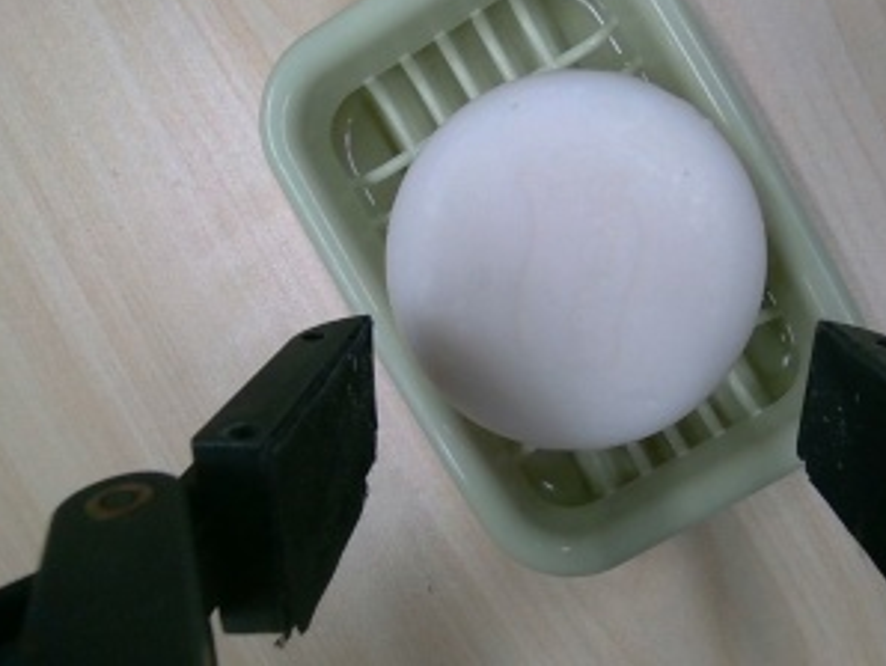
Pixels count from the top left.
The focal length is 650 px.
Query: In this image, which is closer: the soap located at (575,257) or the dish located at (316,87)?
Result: the soap
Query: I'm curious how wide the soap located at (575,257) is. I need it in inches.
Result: 2.4 in
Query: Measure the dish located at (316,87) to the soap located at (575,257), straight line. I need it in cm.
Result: 6.5 cm
